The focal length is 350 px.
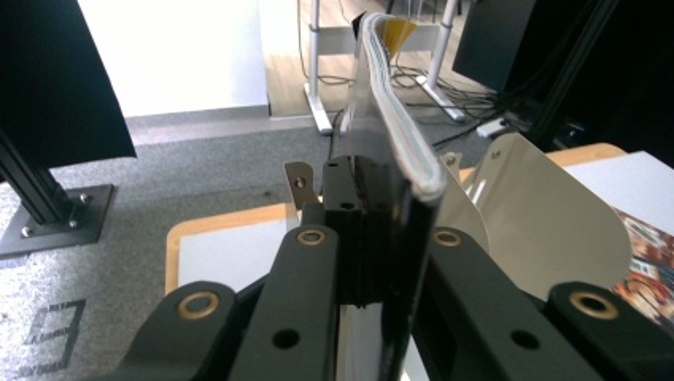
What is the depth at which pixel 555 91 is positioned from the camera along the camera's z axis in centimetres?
149.6

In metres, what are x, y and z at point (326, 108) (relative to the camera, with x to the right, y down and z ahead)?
(-0.047, -0.452, 1.925)

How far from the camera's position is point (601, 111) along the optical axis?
1489 mm

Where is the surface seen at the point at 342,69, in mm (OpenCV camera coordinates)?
(51, -817, 2330)

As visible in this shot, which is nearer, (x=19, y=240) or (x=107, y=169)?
(x=19, y=240)

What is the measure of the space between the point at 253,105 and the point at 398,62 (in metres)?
1.215

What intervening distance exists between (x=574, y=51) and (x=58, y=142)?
191.8 cm

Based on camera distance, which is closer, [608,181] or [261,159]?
[608,181]

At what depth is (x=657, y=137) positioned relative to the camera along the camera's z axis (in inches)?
50.93

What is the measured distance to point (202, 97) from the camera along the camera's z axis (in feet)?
5.338

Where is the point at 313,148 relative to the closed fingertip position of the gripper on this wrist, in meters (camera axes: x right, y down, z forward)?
(-0.111, -0.202, 1.533)

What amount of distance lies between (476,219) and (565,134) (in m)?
1.931

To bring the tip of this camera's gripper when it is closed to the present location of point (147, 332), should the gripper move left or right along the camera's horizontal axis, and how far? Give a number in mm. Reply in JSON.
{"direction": "left", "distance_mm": 40}

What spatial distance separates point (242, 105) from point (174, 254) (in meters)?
1.429

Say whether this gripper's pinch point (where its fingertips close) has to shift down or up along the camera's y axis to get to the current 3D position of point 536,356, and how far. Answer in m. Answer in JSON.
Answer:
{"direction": "down", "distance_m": 0.016}

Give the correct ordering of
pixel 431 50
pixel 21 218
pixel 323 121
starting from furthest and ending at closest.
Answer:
pixel 431 50, pixel 323 121, pixel 21 218

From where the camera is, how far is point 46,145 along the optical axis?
109.9cm

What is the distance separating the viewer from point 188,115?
1.655 meters

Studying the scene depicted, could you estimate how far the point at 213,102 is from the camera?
1.661m

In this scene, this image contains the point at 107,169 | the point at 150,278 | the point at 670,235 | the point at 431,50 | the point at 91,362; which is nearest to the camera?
the point at 670,235

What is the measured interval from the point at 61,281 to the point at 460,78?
2.363 m

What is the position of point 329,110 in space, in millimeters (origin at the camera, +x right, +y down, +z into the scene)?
(-29, -441, 1917)

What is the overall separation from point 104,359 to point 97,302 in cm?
18.5

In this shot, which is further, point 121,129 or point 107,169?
point 107,169

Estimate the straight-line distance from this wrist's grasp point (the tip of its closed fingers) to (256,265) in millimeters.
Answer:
306

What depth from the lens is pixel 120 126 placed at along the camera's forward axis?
113.6cm

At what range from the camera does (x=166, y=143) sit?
1.601 metres
